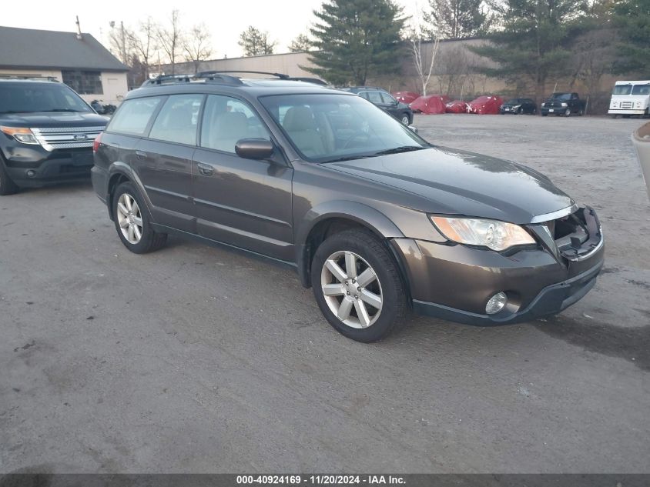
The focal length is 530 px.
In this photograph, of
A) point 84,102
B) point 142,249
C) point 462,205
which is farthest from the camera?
point 84,102

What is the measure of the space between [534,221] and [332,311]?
1478 millimetres

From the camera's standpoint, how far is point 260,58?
61.4 m

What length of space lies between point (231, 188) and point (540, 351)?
260 centimetres

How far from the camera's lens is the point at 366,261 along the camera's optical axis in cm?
347

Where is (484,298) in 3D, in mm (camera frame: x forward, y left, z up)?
(3135, -941, -327)

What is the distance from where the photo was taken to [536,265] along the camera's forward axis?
316cm

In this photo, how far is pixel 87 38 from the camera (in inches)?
1810

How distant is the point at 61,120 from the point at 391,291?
24.1 feet

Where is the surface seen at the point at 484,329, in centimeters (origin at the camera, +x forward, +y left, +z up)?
(387, -116, -63)

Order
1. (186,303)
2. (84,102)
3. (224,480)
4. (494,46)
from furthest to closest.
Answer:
(494,46), (84,102), (186,303), (224,480)

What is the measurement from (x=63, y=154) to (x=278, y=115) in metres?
5.54

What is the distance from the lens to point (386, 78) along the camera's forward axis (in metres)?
52.1

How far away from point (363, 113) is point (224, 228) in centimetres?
163

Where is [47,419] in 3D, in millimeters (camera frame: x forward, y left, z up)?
(2880, 1502, -955)

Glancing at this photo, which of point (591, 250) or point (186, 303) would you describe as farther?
point (186, 303)

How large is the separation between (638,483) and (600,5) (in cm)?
4614

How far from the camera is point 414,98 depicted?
4282 centimetres

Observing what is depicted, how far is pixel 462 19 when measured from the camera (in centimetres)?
6020

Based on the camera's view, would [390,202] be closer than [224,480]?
No

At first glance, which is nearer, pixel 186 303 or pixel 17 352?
pixel 17 352

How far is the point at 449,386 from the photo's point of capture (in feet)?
10.4

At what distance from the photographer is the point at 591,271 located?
352cm
